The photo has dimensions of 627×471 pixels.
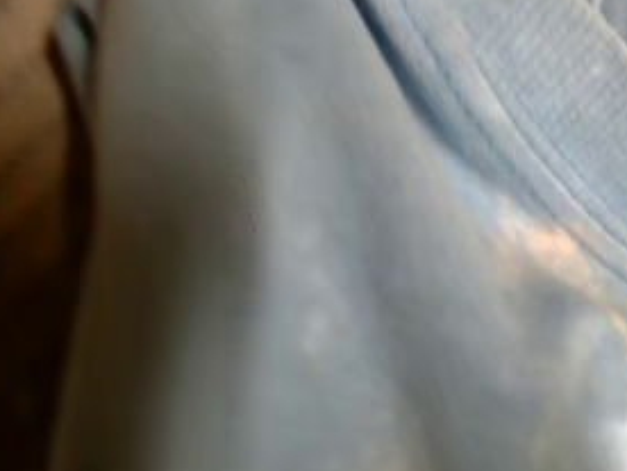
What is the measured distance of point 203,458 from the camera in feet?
0.35

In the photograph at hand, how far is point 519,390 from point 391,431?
24mm

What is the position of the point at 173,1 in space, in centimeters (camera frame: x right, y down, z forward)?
(-1.9, -3.2, 10.4)

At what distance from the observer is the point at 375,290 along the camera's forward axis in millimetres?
115

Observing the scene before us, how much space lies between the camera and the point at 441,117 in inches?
4.70

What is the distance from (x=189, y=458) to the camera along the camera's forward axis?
4.22 inches

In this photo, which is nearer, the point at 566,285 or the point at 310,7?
the point at 310,7

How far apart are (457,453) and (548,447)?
0.02 m

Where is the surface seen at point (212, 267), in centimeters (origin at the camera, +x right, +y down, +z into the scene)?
(-1.4, 0.5, 10.7)

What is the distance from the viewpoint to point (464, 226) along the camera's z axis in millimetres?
122

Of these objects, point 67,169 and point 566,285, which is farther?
point 566,285

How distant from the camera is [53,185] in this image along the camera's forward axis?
10.4 cm

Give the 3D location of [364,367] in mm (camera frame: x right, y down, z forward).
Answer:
(8, 21, 115)

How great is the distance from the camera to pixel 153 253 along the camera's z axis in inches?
4.20

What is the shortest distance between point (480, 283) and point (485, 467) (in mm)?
32

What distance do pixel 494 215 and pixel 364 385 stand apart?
3.7cm

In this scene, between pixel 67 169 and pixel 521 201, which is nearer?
pixel 67 169

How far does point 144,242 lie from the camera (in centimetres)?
10.7

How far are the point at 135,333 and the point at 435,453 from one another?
0.173ft

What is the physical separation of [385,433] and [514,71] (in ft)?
0.21

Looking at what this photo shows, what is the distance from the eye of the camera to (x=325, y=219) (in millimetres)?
111
